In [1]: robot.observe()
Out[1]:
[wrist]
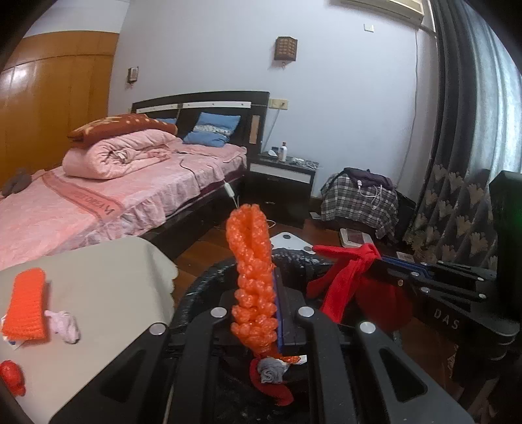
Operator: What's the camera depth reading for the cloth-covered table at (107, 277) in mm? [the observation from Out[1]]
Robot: 276
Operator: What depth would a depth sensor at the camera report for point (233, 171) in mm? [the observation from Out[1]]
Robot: 1482
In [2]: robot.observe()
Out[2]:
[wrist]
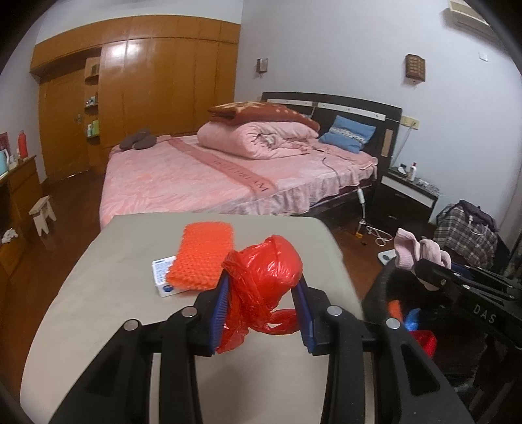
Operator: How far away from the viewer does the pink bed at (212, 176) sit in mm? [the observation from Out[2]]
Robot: 876
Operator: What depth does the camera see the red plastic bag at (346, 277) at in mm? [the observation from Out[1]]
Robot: 158
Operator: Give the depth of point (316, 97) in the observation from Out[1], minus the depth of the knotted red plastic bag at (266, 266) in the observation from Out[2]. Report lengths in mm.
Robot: 1289
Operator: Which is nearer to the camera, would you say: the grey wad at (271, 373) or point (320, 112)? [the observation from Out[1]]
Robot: grey wad at (271, 373)
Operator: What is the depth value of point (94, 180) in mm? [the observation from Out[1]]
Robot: 806
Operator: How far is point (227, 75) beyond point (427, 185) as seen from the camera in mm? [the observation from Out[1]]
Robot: 419
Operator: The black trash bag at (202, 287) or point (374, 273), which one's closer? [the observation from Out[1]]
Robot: point (374, 273)
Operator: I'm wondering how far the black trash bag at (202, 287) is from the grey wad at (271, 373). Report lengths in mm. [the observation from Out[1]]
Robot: 196
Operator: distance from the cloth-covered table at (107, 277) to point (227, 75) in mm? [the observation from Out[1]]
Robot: 1947
